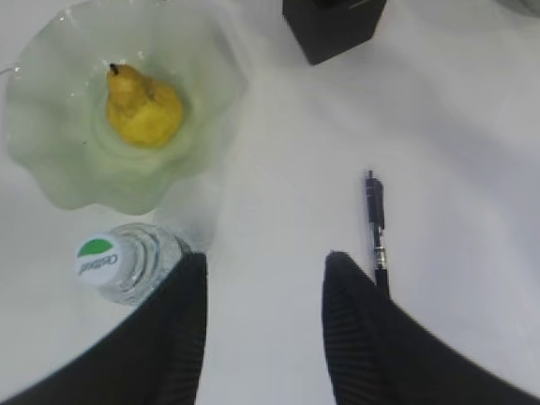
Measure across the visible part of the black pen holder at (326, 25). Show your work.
Actual span ≈ 10.1 cm
Edges: (283, 9), (382, 9)
Span in pixels = 382 − 283 = 99 px
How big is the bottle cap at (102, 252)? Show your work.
Actual span ≈ 3.0 cm
Edges: (87, 283), (111, 235)
Span in pixels = √((111 − 87)² + (283 − 235)²) = 54 px
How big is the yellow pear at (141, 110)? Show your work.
Actual span ≈ 7.1 cm
Edges: (109, 95), (178, 128)
Span in pixels = √((178 − 109)² + (128 − 95)²) = 76 px
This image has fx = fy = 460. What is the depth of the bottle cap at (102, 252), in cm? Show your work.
Distance = focal length × actual span ÷ span in pixels = 460 × 3.0 ÷ 54 = 25.6 cm
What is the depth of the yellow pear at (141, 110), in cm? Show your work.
Distance = focal length × actual span ÷ span in pixels = 460 × 7.1 ÷ 76 = 43.0 cm
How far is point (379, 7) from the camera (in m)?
0.429
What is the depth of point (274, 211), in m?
0.453
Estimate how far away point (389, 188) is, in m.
0.452
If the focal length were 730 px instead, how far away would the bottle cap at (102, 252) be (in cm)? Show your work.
Distance = focal length × actual span ÷ span in pixels = 730 × 3.0 ÷ 54 = 40.6 cm
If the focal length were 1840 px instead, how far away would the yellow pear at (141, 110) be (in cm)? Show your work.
Distance = focal length × actual span ÷ span in pixels = 1840 × 7.1 ÷ 76 = 171.9 cm
